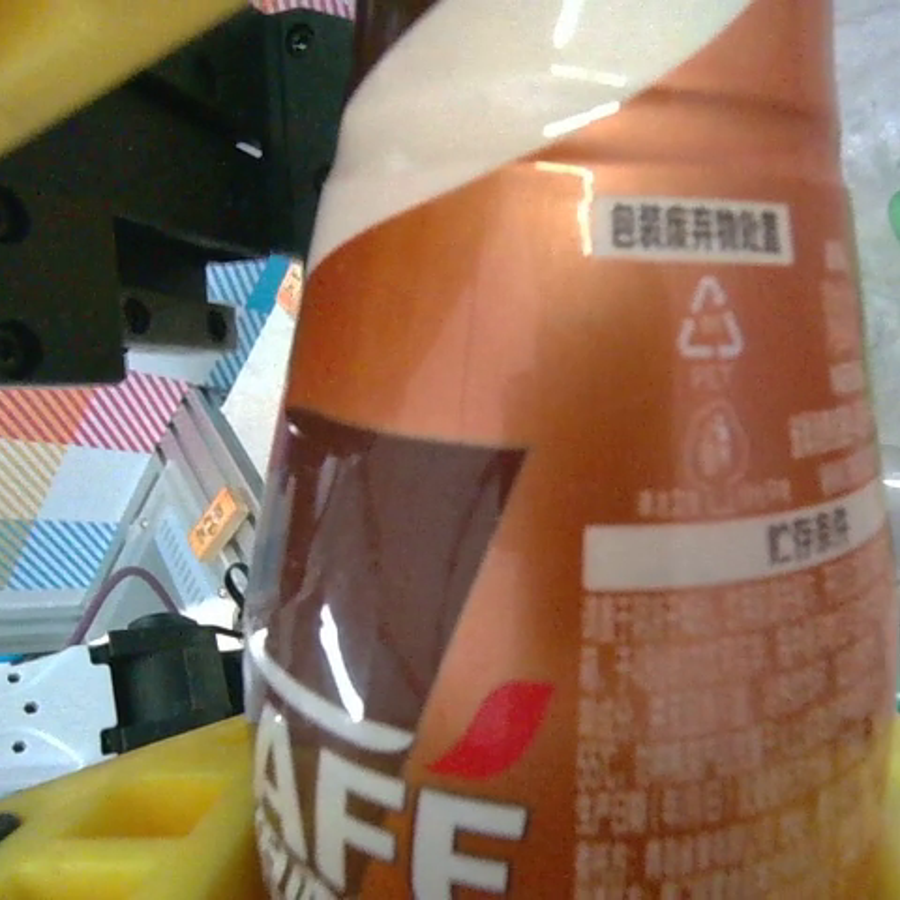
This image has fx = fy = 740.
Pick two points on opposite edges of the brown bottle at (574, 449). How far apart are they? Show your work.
Actual size ~ 4.9 cm
Opposite edges: (276, 449), (874, 449)
Size in the image = 874 - 276 = 598 px
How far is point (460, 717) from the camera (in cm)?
4.9
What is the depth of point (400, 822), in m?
0.050
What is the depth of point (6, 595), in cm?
69.1
